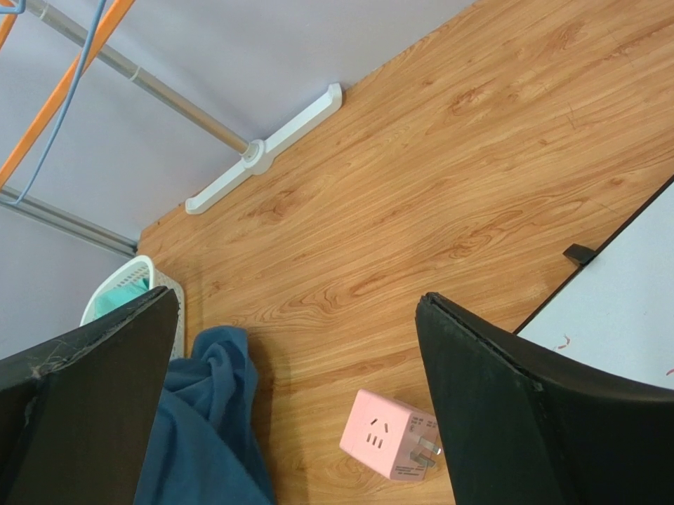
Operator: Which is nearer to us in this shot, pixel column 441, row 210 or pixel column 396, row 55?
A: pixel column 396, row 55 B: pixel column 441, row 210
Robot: B: pixel column 441, row 210
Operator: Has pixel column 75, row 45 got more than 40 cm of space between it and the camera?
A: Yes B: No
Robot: A: Yes
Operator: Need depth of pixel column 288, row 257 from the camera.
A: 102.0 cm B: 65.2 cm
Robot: B: 65.2 cm
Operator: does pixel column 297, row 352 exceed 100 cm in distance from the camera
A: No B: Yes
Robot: A: No
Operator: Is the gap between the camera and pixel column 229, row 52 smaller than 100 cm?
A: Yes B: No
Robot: A: Yes
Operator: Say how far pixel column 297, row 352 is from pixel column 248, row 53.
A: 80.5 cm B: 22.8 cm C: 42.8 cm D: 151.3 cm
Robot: C: 42.8 cm
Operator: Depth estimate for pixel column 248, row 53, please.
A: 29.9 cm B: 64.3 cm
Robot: B: 64.3 cm
